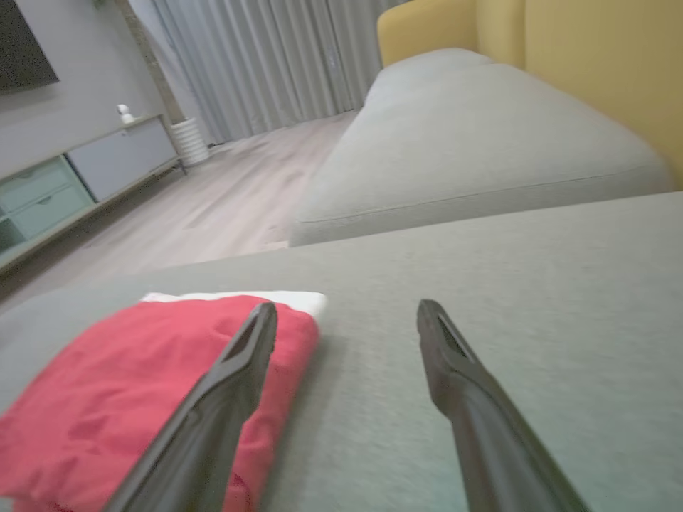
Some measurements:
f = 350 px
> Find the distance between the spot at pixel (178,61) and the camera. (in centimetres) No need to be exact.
approximately 354 centimetres
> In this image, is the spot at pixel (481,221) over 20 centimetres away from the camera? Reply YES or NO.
YES
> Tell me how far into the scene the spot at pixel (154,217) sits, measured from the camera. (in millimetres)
approximately 2113 millimetres
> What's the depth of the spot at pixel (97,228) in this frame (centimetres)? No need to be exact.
approximately 228 centimetres
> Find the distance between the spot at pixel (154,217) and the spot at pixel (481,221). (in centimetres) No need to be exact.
approximately 218 centimetres
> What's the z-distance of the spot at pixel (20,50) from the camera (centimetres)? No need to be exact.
approximately 204 centimetres
